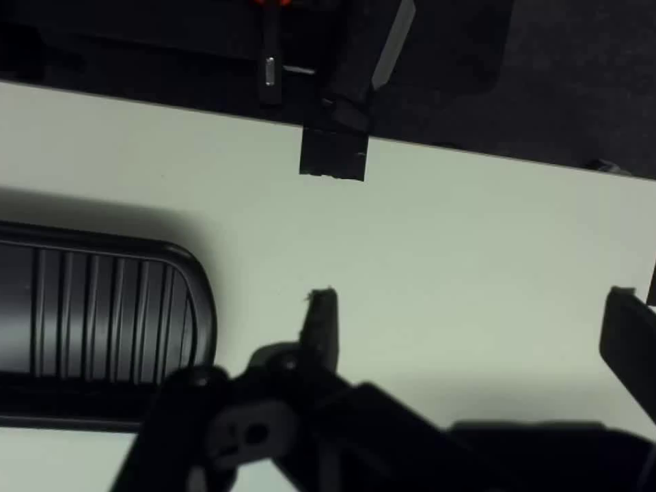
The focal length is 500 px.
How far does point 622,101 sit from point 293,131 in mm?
1016

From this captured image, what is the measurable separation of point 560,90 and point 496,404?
2.815 ft

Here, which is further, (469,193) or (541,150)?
(541,150)

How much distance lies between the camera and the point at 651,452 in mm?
74

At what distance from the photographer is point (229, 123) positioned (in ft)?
1.200

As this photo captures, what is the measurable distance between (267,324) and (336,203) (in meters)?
0.113

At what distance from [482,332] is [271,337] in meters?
0.182

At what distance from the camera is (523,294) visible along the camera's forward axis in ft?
1.387

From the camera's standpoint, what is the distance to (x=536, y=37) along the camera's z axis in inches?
40.41

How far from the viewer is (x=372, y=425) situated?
0.088 meters

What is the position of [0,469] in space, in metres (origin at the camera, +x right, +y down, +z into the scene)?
(-0.259, 0.178, 0.423)

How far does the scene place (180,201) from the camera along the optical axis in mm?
377

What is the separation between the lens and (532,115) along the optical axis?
3.514ft

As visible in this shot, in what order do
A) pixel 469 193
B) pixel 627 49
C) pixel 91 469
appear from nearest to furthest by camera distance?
pixel 469 193 < pixel 91 469 < pixel 627 49

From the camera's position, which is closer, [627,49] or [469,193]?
[469,193]

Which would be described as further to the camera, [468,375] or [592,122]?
[592,122]

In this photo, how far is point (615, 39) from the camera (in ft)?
3.412

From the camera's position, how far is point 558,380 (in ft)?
1.478

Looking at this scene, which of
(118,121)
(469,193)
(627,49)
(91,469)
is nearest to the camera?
(118,121)

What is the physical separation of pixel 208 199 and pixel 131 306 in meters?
0.098

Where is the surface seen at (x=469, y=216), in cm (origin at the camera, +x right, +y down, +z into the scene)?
(11.5, -2.4, 39.9)

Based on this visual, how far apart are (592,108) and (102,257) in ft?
3.536

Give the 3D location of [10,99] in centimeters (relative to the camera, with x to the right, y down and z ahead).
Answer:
(-20.8, -9.7, 35.1)
